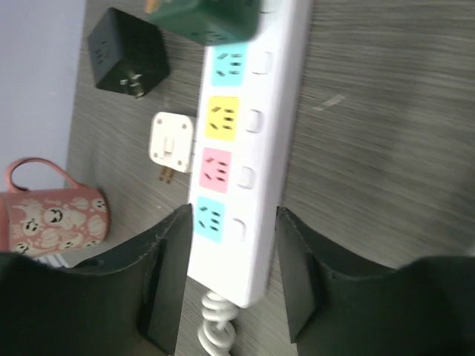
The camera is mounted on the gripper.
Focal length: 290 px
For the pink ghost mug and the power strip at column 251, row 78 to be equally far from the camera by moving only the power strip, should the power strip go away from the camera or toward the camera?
away from the camera

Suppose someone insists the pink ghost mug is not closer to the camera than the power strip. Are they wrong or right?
right

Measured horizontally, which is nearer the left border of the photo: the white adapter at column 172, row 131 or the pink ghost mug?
the pink ghost mug

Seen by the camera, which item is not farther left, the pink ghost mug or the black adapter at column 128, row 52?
the black adapter

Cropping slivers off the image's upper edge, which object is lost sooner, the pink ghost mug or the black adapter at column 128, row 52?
the black adapter

